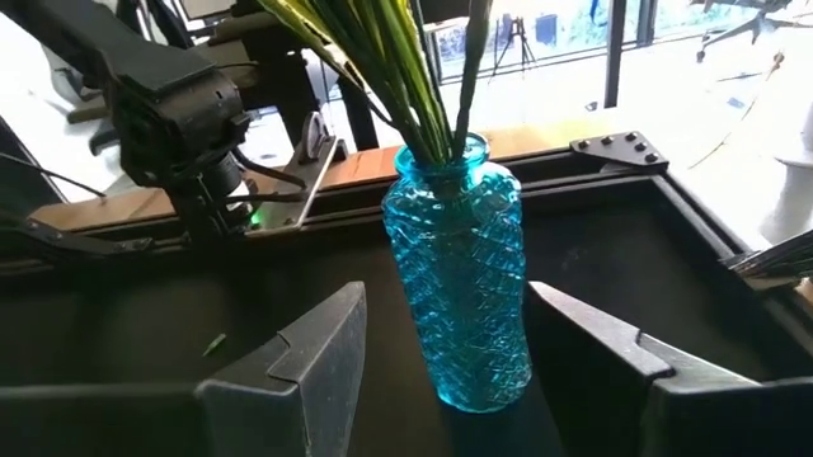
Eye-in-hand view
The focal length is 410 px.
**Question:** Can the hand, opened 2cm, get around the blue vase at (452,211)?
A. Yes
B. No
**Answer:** B.

